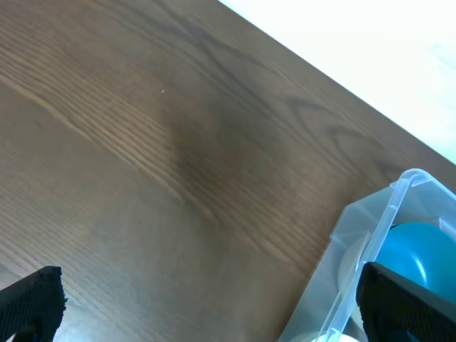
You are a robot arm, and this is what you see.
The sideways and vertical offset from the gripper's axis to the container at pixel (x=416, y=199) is 283 millimeters to the right and 141 millimeters down.
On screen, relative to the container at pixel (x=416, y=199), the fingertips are lower.
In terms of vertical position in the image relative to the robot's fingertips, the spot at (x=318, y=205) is further up.
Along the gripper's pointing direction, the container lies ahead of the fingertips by 278 millimeters.
